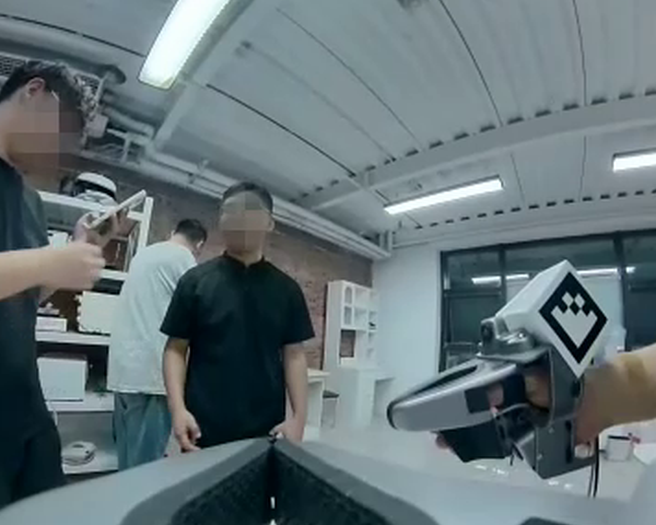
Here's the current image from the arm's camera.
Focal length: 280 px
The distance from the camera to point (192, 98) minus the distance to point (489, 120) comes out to -1.7 feet.
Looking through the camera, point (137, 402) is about 3.2 feet away.
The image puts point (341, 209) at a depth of 12.8 feet.
